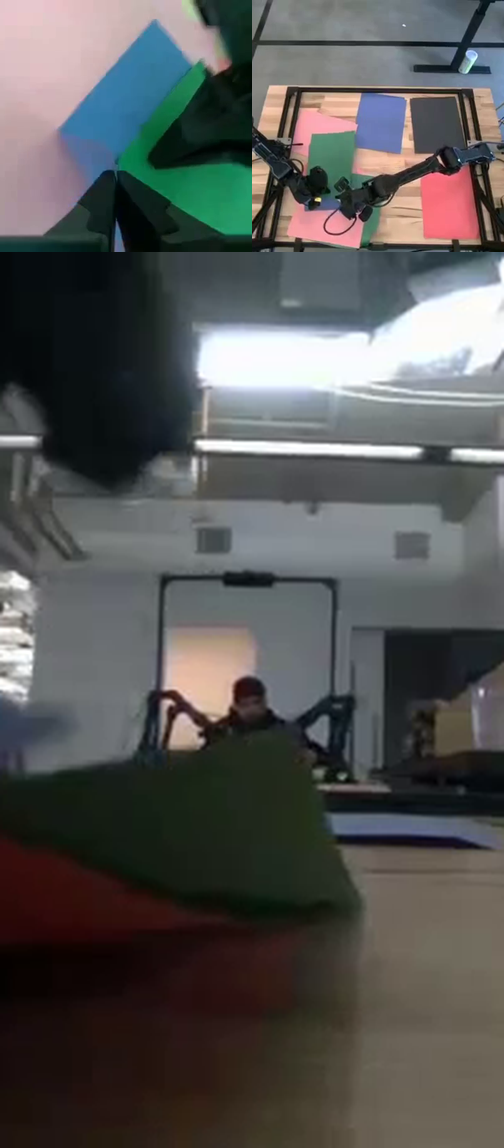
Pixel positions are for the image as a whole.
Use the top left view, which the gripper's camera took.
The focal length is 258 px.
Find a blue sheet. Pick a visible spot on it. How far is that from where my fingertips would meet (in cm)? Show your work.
Where the fingertips would meet: pixel (118, 186), depth ≈ 10.9 cm
Blue sheet: pixel (118, 118), depth ≈ 19.8 cm
Forward = object depth − fingertip depth = 19.8 − 10.9 = 8.9 cm
Right of the fingertips ≈ 0.9 cm
Down from the fingertips ≈ -3.7 cm
Total distance = √(forward² + right² + down²) = √(8.9² + 0.9² + (-3.7)²) = 9.7 cm
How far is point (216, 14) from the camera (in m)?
0.133
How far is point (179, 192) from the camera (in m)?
0.212
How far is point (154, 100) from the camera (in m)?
0.214
